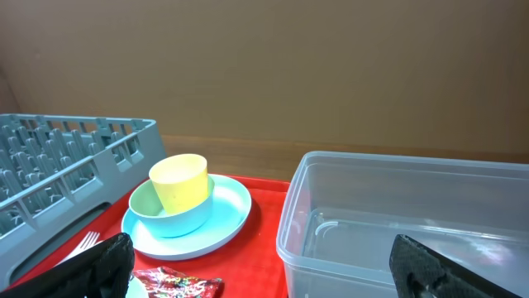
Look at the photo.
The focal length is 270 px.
The real-world width of the cup at pixel (x=183, y=165) is close to 69 millimeters.
Seen from the camera, the blue plate at pixel (x=184, y=247) lies at a depth of 337 millimeters.
